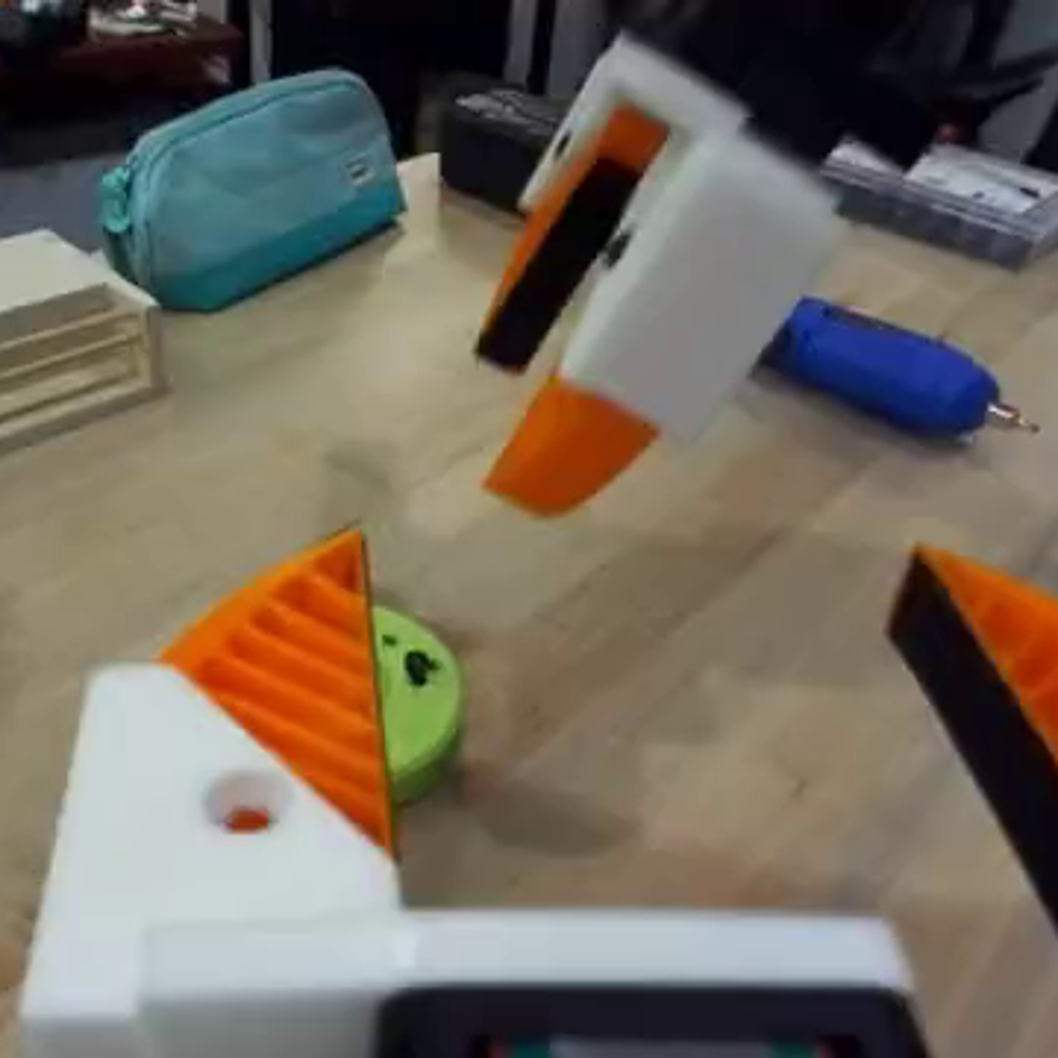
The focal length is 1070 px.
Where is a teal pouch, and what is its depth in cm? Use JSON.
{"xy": [254, 186], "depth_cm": 63.2}
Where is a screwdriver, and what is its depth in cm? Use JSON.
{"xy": [856, 357], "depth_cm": 55.9}
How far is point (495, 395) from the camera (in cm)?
57.0
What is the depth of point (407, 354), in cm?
60.0
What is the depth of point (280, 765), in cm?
15.3
